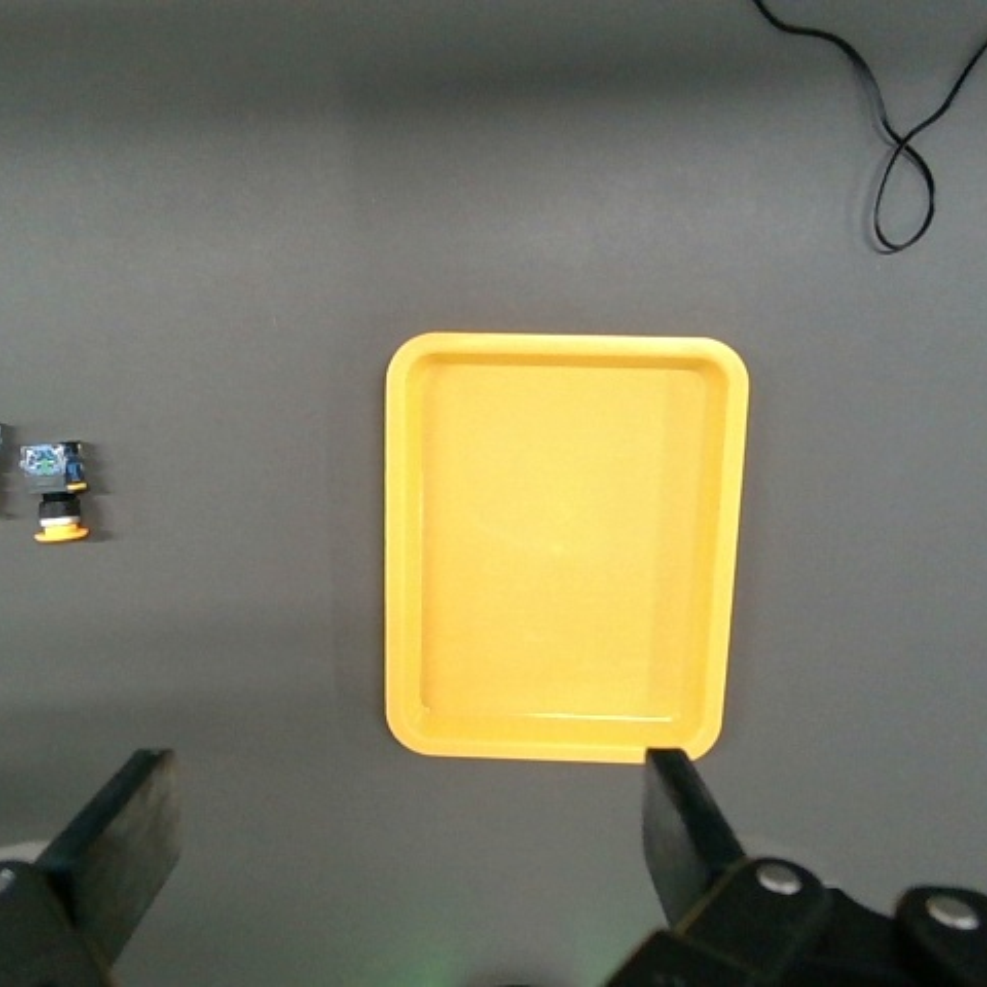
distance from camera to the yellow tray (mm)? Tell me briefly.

Estimated at 620 mm.

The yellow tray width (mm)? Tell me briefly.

265 mm or so.

